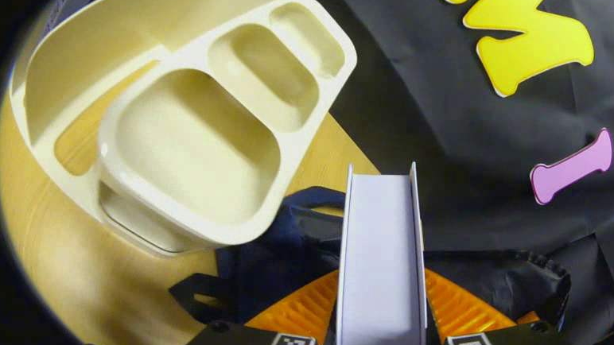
Estimate the real-world distance between the white-edged book @ (381, 228) and the dark schoolbag @ (270, 260). (Unit: millimeters) Number only.
148
camera to the dark schoolbag @ (270, 260) distance pls
(Unit: millimeters) Number only.
234
I'd like to know which is nearer the camera: the spot at (417, 303) or the white-edged book @ (381, 228).
spot at (417, 303)
